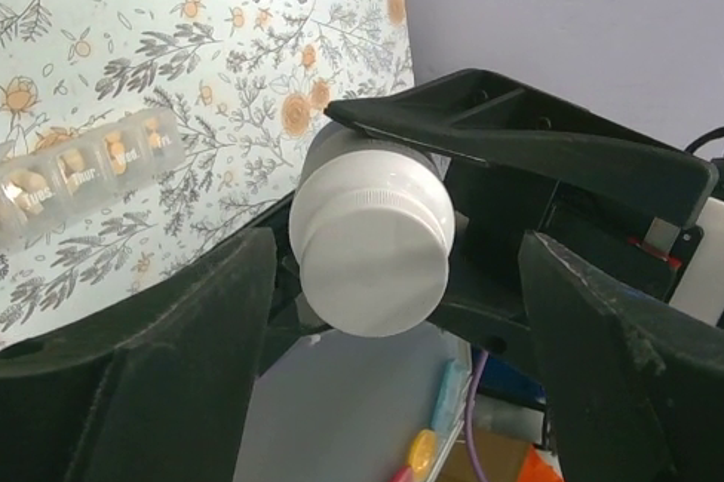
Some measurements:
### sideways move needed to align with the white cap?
Left by 0.6 centimeters.

